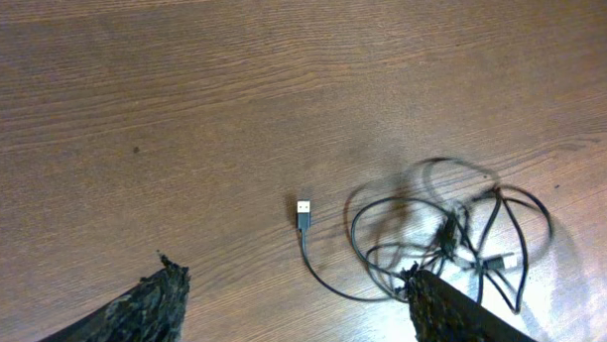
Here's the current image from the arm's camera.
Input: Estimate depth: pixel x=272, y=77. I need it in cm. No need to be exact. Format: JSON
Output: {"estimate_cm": 34}
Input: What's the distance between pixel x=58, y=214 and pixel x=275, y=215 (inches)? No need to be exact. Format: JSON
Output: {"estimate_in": 8}
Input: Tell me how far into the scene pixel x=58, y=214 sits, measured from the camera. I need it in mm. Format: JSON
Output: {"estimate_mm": 279}
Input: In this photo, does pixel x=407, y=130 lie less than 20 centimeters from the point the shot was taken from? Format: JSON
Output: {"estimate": false}
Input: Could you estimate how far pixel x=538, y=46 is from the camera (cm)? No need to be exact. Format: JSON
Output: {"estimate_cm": 45}
